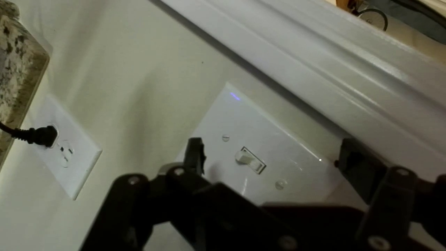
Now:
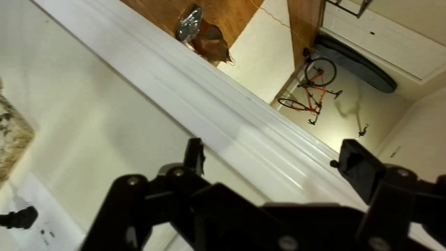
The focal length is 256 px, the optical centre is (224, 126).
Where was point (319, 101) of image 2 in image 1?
hidden
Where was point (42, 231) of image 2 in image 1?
[62, 148]
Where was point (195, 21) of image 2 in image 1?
out of view
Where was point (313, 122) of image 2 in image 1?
hidden
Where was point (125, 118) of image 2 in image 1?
[129, 26]
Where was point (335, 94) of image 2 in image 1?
hidden
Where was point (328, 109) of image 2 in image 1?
hidden
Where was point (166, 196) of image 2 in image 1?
on the gripper
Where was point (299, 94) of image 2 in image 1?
hidden
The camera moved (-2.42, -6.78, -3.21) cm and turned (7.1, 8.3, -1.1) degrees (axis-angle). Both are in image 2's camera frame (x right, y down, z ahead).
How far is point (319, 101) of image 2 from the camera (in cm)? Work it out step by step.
In image 1: hidden, so can't triangulate
Depth by eye ~ 497.0 cm
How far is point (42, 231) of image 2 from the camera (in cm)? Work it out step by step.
In image 1: (62, 148)
Lens distortion: small
Without the rotation = (62, 148) rotated by (-7.1, -8.3, 1.1) degrees = (0, 181)
Parallax in y = 181 - 231 = -50 px
Pixels from centre = 181 - 126 = 55 px
Depth = (focal length * move down - pixels from centre * move ahead) / parallax = (256 * (-6.78) - 55 * (-3.21)) / (-50) = (-1735.68 - (-176.55)) / (-50) = -1559.13 / (-50) = 31.2 cm
